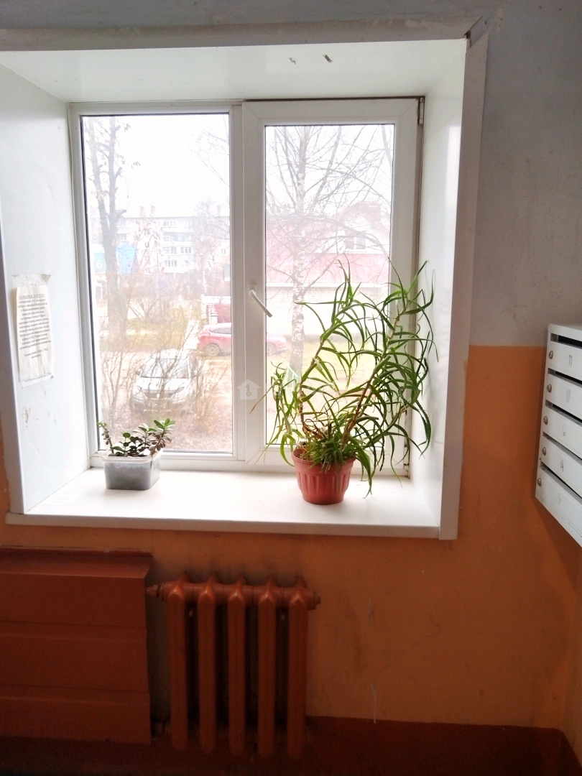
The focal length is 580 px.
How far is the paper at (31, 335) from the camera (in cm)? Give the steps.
Endpoints: (31, 274), (36, 381)
Real size ≈ 36.6 cm
Apparent size = sqrt((36 - 31)^2 + (381 - 274)^2) = 107 px
Depth = focal length * real size / apparent size = 580 * 36.6 / 107 = 198.4 cm
